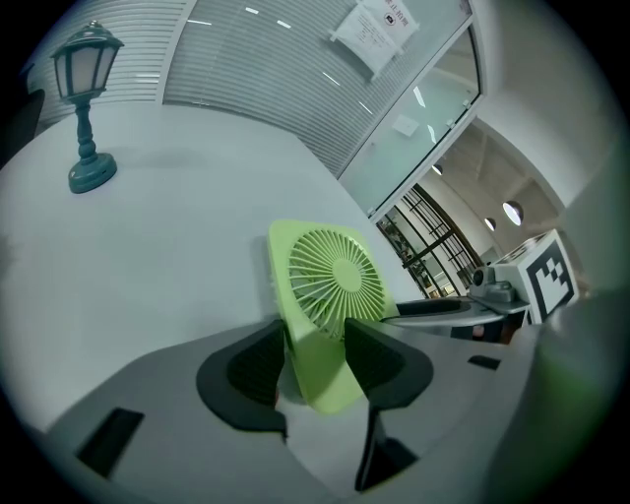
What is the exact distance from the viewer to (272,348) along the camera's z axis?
7.4 centimetres

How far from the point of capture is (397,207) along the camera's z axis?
5.628 ft

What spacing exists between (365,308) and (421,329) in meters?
0.049

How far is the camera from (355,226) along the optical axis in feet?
0.974

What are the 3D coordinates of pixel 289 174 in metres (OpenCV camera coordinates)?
(-0.048, -0.160, 0.297)

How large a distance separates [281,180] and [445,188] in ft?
20.009

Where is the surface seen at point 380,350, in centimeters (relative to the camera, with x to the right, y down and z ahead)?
(3.2, 4.7, 5.7)

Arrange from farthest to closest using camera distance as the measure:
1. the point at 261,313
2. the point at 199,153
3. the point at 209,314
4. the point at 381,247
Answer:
the point at 381,247 > the point at 199,153 > the point at 261,313 > the point at 209,314

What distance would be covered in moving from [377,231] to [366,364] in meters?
0.317

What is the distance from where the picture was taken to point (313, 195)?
0.952 ft

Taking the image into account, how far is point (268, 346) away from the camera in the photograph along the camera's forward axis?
0.229 ft

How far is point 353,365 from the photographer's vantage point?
0.262ft

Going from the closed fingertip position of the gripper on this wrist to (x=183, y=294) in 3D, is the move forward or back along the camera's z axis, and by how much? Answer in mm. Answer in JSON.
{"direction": "back", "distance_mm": 19}

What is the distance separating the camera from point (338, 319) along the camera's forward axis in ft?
0.344

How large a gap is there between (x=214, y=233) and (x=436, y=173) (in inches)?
251.30

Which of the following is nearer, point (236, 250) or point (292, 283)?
point (292, 283)

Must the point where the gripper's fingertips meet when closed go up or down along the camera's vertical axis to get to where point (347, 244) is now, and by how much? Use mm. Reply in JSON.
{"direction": "up", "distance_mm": 58}

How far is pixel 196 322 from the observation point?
0.282ft

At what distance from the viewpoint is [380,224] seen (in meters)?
2.005

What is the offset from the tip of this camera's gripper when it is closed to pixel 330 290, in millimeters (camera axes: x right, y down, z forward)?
(6, -20, 4)

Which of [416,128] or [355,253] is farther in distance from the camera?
[416,128]

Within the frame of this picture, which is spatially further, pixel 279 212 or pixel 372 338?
pixel 279 212

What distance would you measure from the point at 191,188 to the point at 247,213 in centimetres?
8.3

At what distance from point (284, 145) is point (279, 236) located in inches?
17.69

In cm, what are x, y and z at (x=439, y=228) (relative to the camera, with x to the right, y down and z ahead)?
(155.6, -24.7, 148.5)

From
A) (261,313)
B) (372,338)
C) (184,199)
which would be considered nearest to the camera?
(372,338)

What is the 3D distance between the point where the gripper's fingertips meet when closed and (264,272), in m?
0.070
